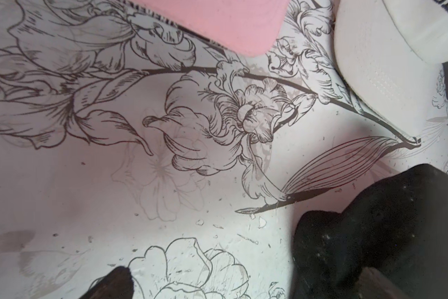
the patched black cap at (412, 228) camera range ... 147 mm
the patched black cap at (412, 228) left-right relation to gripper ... right
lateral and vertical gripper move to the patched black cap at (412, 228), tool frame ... right 104 mm / down 21 mm
